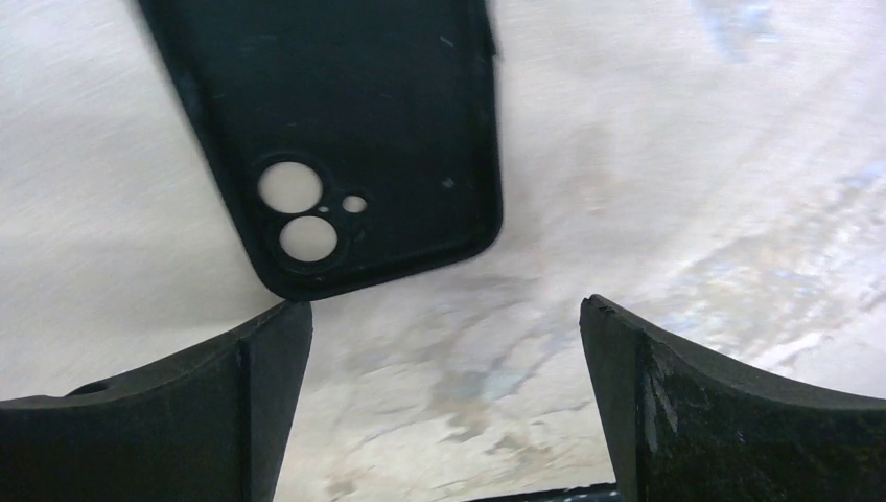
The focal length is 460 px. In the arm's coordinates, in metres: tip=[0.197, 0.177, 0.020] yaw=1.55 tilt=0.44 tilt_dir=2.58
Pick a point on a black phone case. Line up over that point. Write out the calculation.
Black phone case: at (340, 86)
Going straight down, the gripper lands at: (437, 282)
Gap right in the picture: about -0.026 m
Gap up in the picture: about 0.068 m
Picture right, in the arm's axes = (cos(yaw), sin(yaw)) = (cos(1.55), sin(1.55)) = (0.021, 1.000)
Picture up, in the arm's axes = (-sin(yaw), cos(yaw)) = (-1.000, 0.021)
Move = gap right * picture right + gap up * picture up = -0.026 * (0.021, 1.000) + 0.068 * (-1.000, 0.021) = (-0.069, -0.025) m
Goal = tip + move = (0.197, 0.177) + (-0.069, -0.025) = (0.128, 0.152) m
Distance to move = sqrt((-0.069)^2 + (-0.025)^2) = 0.073 m
Lined up before the move (within 0.02 m)? 0.073 >= 0.02, so no
